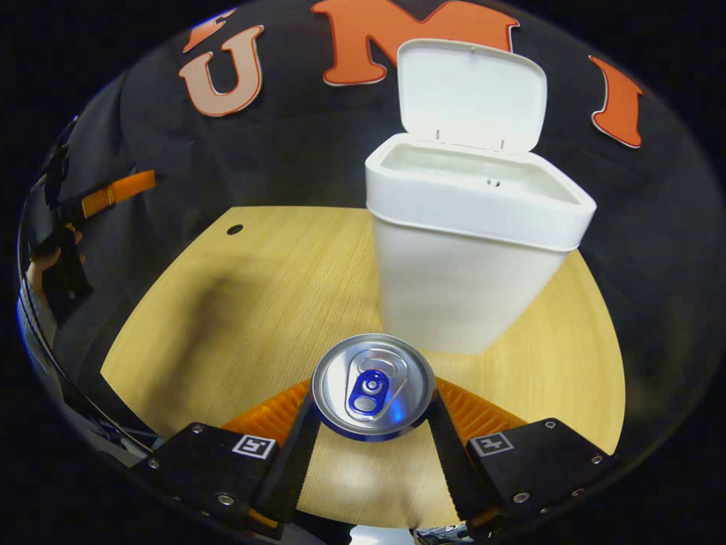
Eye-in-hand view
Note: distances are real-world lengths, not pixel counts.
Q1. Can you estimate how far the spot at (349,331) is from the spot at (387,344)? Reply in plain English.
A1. Estimated: 27.2 centimeters.

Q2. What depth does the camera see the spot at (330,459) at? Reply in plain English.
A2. It's 23.7 centimeters away.

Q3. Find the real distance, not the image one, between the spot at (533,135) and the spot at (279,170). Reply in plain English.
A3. 57.8 centimeters or so.

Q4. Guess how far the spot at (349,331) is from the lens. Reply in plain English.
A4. About 39.1 centimeters from the camera.

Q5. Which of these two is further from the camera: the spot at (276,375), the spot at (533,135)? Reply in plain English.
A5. That's the spot at (276,375).

